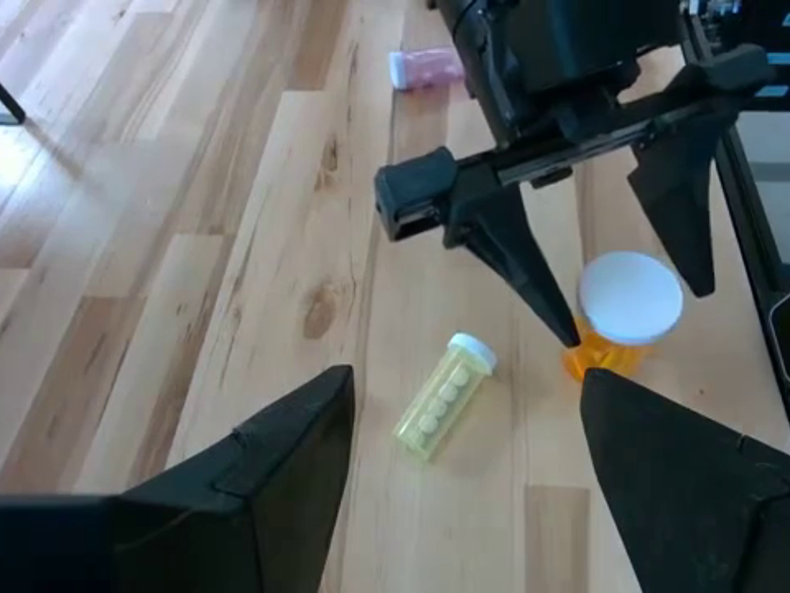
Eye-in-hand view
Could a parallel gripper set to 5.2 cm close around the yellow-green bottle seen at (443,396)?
yes
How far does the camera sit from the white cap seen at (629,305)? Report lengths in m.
0.231 m
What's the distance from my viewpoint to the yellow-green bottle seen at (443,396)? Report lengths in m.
0.283 m
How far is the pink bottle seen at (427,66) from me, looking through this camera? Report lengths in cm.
40.2 cm
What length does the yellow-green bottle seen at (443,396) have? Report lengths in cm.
6.6 cm
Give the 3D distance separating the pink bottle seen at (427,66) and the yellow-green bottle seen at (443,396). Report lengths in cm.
25.7 cm
